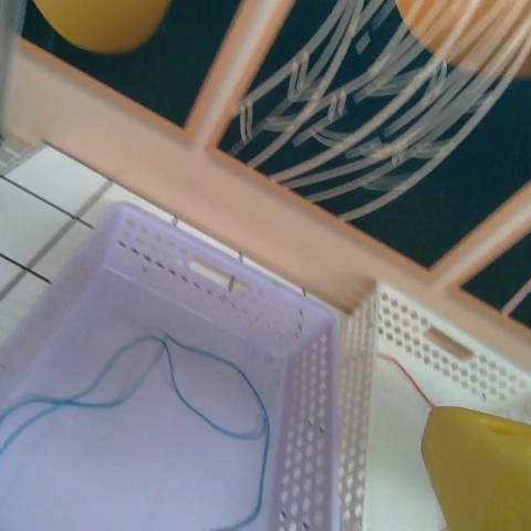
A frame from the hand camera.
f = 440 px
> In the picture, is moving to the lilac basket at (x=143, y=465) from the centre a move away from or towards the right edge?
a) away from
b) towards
a) away from
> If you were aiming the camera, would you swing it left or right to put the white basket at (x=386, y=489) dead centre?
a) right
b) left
a) right
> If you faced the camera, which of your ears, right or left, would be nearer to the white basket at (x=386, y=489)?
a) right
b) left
b) left
